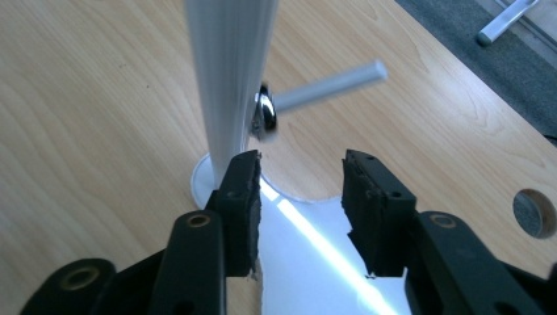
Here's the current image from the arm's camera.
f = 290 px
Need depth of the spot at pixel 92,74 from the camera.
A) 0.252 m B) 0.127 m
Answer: A
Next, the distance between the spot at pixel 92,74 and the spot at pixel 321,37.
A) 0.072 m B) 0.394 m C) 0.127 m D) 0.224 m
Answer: D
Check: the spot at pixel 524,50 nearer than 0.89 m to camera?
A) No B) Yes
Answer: A
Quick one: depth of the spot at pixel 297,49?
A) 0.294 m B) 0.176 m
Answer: A
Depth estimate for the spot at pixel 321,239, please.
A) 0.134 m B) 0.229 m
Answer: B
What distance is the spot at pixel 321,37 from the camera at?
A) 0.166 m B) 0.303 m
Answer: B
